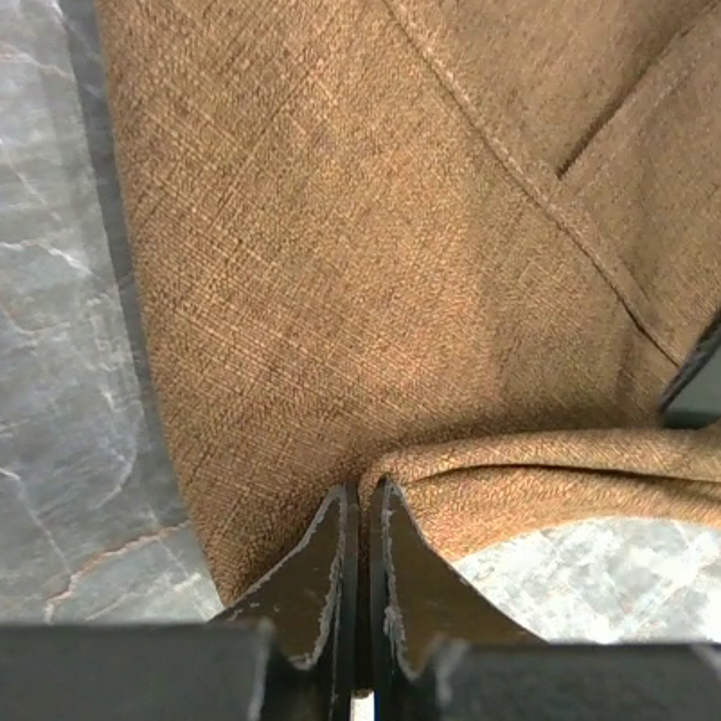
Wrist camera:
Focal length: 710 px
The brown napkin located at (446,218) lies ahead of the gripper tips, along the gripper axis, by 6 cm.
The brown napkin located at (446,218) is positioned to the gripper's right.
